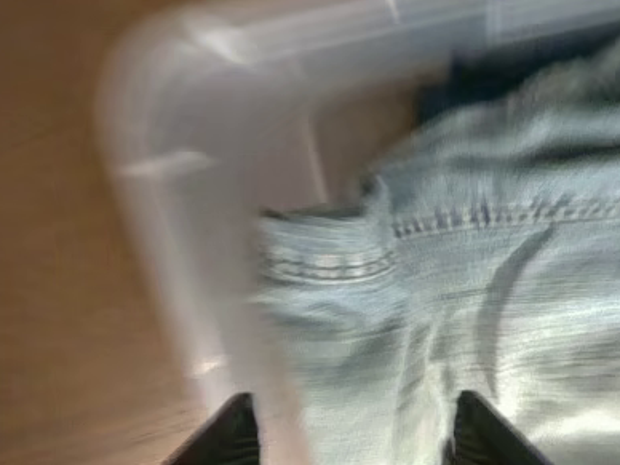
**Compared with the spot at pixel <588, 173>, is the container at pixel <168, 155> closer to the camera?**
No

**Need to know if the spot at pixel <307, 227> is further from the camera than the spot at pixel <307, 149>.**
No

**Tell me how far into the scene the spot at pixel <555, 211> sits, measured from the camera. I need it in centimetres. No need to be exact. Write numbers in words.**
Sixteen centimetres

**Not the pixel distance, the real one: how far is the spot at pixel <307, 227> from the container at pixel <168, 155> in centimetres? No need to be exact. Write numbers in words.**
Fifteen centimetres

